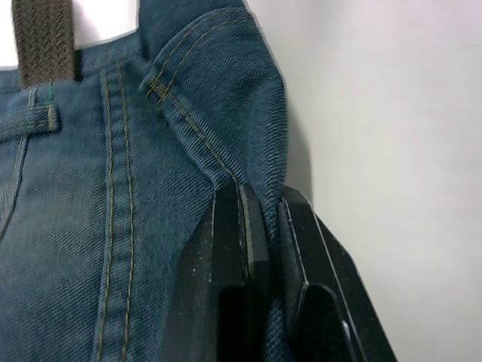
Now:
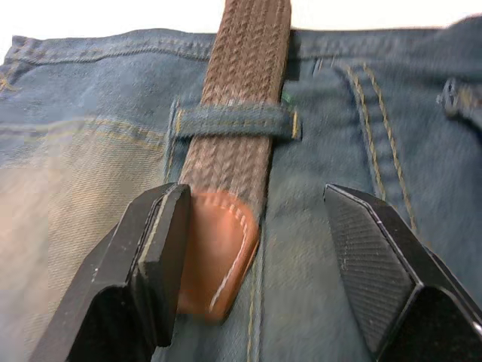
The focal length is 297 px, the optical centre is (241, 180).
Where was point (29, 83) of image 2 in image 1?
out of view
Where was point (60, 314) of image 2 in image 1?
on the gripper
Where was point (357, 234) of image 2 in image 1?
on the gripper
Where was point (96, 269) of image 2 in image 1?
on the gripper
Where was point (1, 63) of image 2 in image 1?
out of view
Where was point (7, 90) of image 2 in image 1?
out of view
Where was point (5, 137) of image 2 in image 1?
out of view
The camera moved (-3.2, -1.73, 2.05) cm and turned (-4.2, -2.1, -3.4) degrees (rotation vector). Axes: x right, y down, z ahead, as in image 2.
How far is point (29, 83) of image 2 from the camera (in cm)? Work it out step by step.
Match in image 1: out of view, so can't triangulate
Depth by eye ≈ 16.7 cm
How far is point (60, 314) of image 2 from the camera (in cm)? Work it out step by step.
Match in image 1: it moves with the camera, so can't triangulate
Depth by eye ≈ 5.2 cm
